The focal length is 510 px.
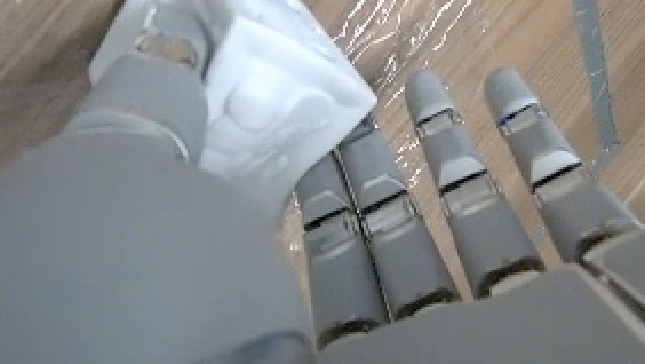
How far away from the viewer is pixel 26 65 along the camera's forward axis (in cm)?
15.6

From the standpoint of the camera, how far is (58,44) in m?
0.158

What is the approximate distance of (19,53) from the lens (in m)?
0.154

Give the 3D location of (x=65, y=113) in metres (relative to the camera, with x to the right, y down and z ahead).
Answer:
(-0.080, -0.020, 0.167)

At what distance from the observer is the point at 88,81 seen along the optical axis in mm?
167

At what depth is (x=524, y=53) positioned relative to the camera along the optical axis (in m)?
0.279

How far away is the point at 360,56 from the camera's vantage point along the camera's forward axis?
0.218 m

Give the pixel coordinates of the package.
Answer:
(232,62)

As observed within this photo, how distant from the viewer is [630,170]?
433 mm

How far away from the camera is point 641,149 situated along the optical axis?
42.8cm

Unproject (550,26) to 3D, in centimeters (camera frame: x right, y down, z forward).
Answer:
(13.1, -8.1, 28.0)
